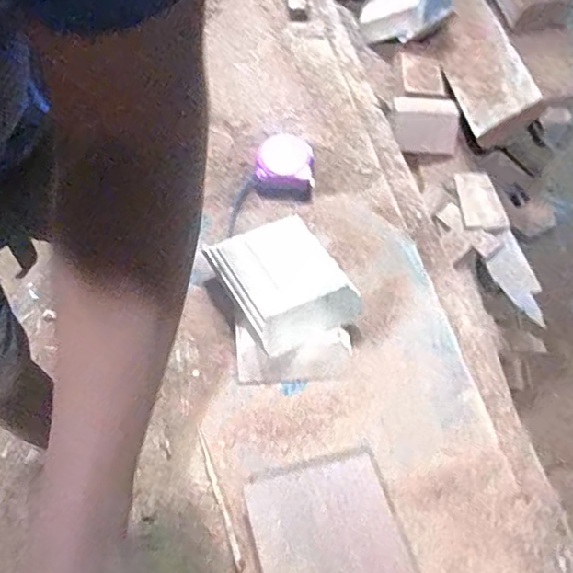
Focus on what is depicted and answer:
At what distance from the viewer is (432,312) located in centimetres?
60.4

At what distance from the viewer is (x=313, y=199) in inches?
27.53

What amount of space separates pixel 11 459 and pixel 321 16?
104.4 cm

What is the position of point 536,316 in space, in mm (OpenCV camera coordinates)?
(384, 49, 893)

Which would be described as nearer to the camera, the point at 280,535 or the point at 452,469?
the point at 280,535

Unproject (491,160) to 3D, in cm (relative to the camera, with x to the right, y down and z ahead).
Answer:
(40.5, -24.7, 116.6)

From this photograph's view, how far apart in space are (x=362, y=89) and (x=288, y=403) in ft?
1.768

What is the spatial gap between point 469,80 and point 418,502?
2.539 feet

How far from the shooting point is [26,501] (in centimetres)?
107.3

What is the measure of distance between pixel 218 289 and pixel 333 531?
287 millimetres

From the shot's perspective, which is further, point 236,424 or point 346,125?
point 346,125

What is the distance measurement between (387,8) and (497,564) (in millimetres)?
950

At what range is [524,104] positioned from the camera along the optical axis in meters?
0.935

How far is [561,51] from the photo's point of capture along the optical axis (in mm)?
1050

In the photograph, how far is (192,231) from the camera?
1.062 ft

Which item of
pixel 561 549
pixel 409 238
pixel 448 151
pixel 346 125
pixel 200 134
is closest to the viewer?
pixel 200 134

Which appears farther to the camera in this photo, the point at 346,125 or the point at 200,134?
the point at 346,125

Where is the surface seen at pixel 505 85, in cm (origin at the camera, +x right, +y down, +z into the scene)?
(35.6, -32.5, 97.2)

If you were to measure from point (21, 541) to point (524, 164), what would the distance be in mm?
1232

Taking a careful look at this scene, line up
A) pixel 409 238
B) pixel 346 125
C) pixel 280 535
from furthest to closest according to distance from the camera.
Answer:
1. pixel 346 125
2. pixel 409 238
3. pixel 280 535

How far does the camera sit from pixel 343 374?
1.776 feet

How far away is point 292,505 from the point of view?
43.9 cm

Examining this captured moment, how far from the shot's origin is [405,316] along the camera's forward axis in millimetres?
596
